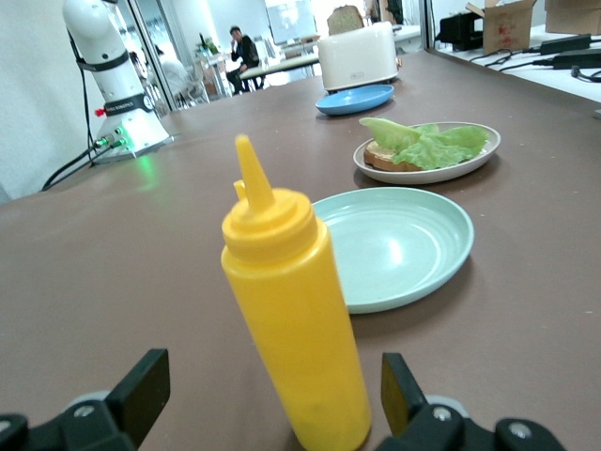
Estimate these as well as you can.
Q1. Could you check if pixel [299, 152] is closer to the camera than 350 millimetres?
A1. no

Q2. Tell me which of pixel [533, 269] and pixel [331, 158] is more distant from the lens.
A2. pixel [331, 158]

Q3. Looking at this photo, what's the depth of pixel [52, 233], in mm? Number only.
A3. 626

